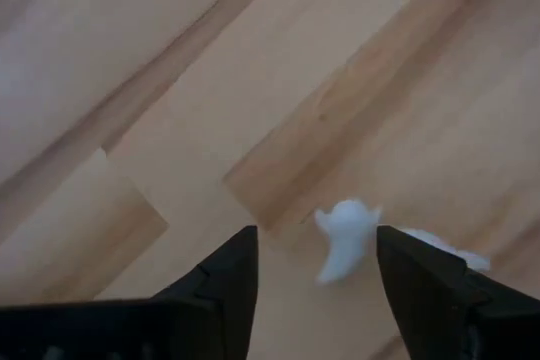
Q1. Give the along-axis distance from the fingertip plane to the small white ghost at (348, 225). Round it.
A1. Estimated 2 centimetres.

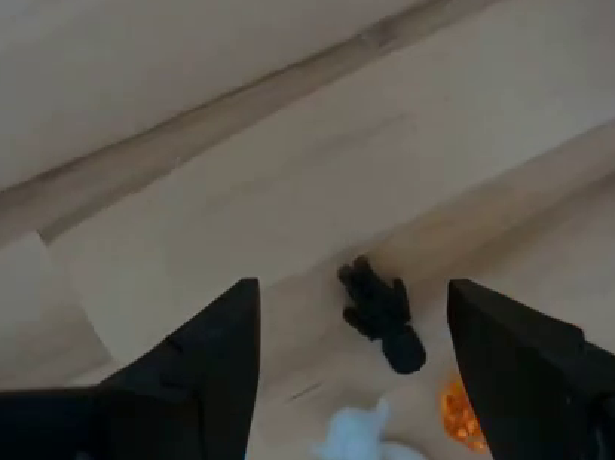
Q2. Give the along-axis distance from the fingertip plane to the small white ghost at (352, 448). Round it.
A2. Estimated 2 centimetres.

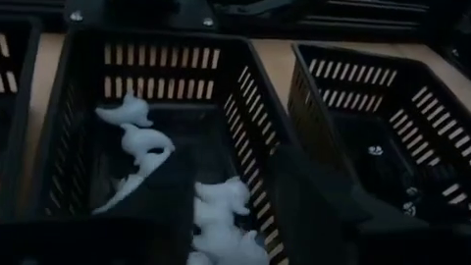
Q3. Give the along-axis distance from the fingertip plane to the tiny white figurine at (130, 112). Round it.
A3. Estimated 9 centimetres.

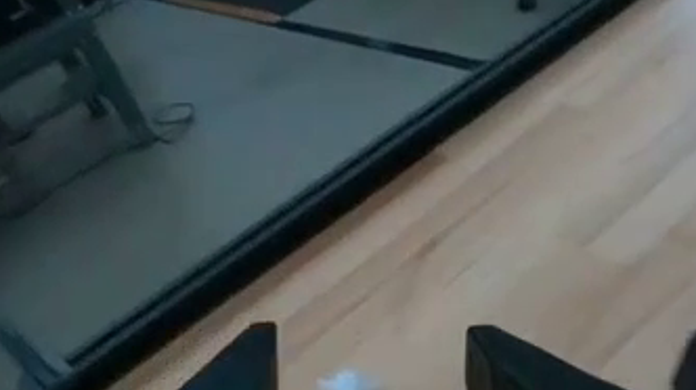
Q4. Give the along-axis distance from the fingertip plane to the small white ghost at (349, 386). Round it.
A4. Estimated 16 centimetres.

